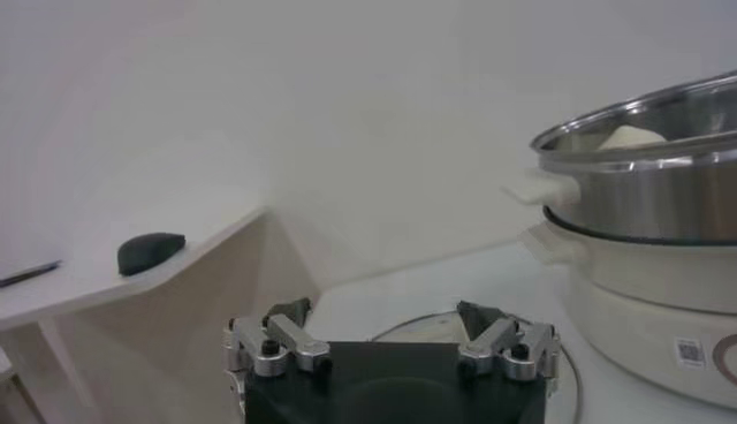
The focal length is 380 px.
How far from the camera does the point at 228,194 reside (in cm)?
77.2

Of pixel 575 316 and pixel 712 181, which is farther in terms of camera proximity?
pixel 575 316

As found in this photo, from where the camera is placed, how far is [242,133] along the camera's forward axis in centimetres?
73.1

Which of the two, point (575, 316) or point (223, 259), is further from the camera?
point (223, 259)

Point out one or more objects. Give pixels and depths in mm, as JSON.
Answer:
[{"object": "steamer", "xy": [656, 196], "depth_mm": 272}, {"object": "mouse", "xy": [150, 250], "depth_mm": 515}]

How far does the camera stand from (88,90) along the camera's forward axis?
74.9cm

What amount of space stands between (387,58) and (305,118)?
182mm

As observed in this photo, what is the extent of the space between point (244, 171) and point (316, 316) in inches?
12.48

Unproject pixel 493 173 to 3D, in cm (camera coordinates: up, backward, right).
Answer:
(7.2, -68.2, 22.2)

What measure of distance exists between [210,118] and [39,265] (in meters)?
0.59

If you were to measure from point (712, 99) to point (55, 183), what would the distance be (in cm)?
114.5

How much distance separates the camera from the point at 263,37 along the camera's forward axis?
672 mm

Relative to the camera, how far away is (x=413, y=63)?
2.132 feet

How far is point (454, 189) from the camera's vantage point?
2.304 ft

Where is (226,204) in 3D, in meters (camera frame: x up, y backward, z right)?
(0.019, -0.781, -0.297)

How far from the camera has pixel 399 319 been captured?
1.907ft

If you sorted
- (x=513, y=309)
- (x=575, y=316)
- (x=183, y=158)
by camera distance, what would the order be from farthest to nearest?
(x=183, y=158) > (x=513, y=309) > (x=575, y=316)

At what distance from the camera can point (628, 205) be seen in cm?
29.1
